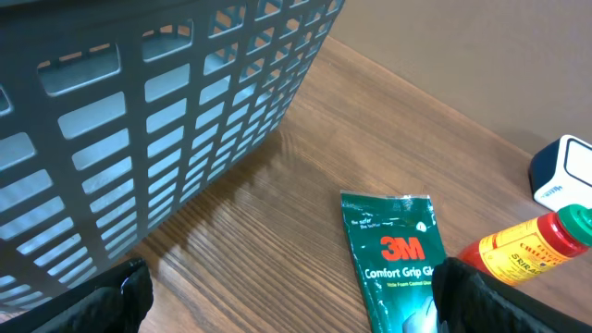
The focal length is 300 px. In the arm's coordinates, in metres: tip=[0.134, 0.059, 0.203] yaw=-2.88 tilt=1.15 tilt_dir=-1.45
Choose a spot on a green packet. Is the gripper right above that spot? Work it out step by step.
Green packet: pixel (396, 268)
Where the gripper would land: below the image
Error right in the image ≈ 0.186 m
Error up in the image ≈ 0.093 m
Image right, in the arm's axes = (cos(yaw), sin(yaw)) = (cos(-2.88), sin(-2.88)) = (-0.966, -0.259)
Image up, in the arm's axes = (-sin(yaw), cos(yaw)) = (0.259, -0.966)
Move = error right × image right + error up × image up = 0.186 × (-0.966, -0.259) + 0.093 × (0.259, -0.966) = (-0.156, -0.138) m
Goal = tip + move = (0.134, 0.059) + (-0.156, -0.138) = (-0.022, -0.079) m
Distance to move = √((-0.156)² + (-0.138)²) = 0.208 m
Lined up (within 0.02 m)? 0.208 ≥ 0.02, so no
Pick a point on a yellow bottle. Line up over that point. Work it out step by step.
Yellow bottle: pixel (524, 252)
Where the gripper would land: below the image
Error right in the image ≈ 0.298 m
Error up in the image ≈ 0.097 m
Image right, in the arm's axes = (cos(yaw), sin(yaw)) = (cos(-2.88), sin(-2.88)) = (-0.966, -0.259)
Image up, in the arm's axes = (-sin(yaw), cos(yaw)) = (0.259, -0.966)
Move = error right × image right + error up × image up = 0.298 × (-0.966, -0.259) + 0.097 × (0.259, -0.966) = (-0.263, -0.171) m
Goal = tip + move = (0.134, 0.059) + (-0.263, -0.171) = (-0.129, -0.112) m
Distance to move = √((-0.263)² + (-0.171)²) = 0.314 m
Lined up before moving (within 0.02 m)? 0.314 ≥ 0.02, so no
